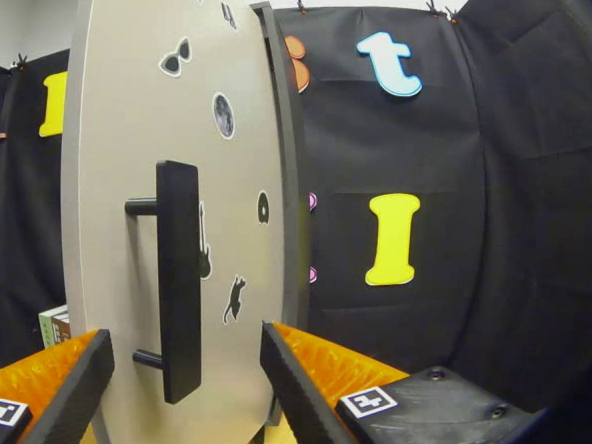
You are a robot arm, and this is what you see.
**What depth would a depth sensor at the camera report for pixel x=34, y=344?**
I'd say 32.4 inches.

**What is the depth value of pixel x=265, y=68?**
Roughly 16.2 inches.

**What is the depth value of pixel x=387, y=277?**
Estimated at 35.9 inches.

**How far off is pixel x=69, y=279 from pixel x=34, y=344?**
It's about 47.5 inches.

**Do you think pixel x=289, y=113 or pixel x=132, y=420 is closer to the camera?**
Pixel x=132, y=420.

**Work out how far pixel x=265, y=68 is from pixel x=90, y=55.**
Close to 13.5 inches.

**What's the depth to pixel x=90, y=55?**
4.4 inches, roughly.

